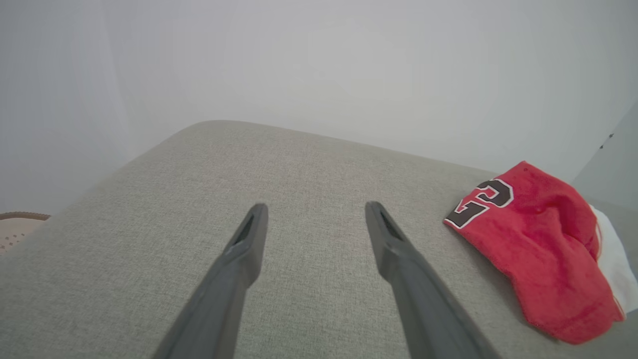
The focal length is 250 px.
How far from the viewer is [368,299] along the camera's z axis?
0.708 ft

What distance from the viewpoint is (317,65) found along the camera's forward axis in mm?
588

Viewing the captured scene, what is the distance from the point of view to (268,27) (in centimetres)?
55.2

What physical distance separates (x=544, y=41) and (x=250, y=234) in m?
0.801

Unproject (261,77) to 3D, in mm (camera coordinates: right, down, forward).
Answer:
(-139, -238, 610)

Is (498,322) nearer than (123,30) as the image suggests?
Yes

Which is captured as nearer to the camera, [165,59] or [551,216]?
[551,216]

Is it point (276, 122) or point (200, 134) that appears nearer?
point (200, 134)

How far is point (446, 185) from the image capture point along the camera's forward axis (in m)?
0.367

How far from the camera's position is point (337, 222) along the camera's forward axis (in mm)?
280

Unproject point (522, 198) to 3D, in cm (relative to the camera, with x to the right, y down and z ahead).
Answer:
(23.4, 3.1, 27.0)

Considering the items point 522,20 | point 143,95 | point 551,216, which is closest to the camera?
point 551,216

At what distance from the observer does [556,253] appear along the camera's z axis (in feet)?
0.717

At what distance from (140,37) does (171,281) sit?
25.32 inches

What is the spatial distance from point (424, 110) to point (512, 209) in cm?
42.5

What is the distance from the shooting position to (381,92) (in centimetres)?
61.7

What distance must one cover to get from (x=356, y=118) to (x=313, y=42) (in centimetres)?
21.5

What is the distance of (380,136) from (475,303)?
50.6cm

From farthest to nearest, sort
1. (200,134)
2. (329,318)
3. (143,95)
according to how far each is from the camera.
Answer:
(143,95) > (200,134) > (329,318)

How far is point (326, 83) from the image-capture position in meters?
0.609

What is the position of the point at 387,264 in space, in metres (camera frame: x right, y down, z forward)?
(0.022, 0.029, 0.077)

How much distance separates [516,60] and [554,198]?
50.0 cm

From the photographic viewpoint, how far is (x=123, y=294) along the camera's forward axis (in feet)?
0.619
